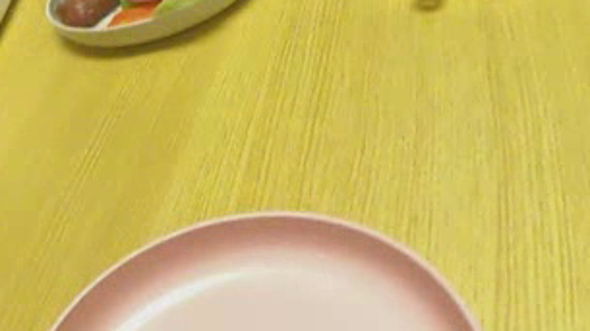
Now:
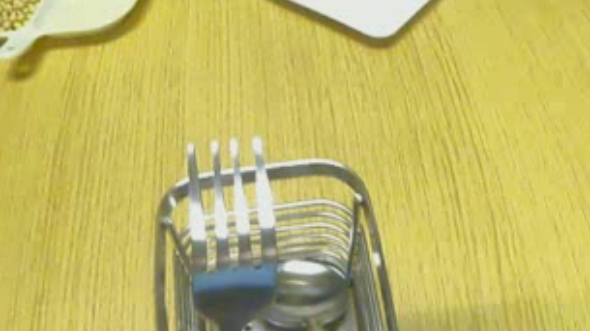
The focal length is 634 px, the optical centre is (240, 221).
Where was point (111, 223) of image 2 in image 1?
[564, 128]
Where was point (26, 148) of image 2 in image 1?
[456, 63]
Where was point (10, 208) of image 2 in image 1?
[453, 108]
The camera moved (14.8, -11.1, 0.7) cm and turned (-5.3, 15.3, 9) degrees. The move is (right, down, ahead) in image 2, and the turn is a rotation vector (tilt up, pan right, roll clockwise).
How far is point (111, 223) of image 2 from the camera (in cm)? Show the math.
Match in image 1: (564, 128)
Lens distortion: too large to triangulate
Depth: about 34.0 cm
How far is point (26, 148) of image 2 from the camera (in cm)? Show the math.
Match in image 1: (456, 63)
Lens distortion: too large to triangulate
Depth: about 38.2 cm
